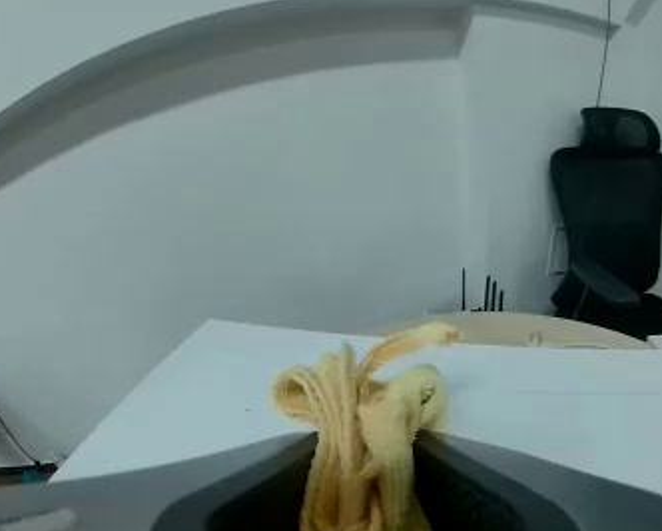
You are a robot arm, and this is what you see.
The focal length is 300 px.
Find the depth of the cloth at (361, 476). Tell me briefly.
I'd say 86 millimeters.
From this vantage point, how far off is the point at (479, 198)? Tell me briefly.
About 953 millimeters from the camera.
Report the depth value at the point at (190, 190). Tell me briefly.
The point at (190, 190) sits about 891 millimeters away.
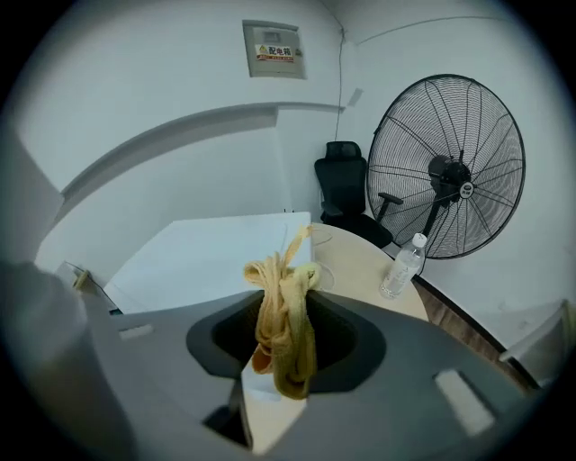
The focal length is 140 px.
Find the depth of the point at (213, 182). Tell me briefly.
I'd say 980 millimeters.
From this vantage point, how far off is the point at (185, 201)? Tell me briefly.
About 941 millimeters from the camera.
Report the depth value at the point at (282, 284). Tell me briefly.
The point at (282, 284) sits about 94 millimeters away.
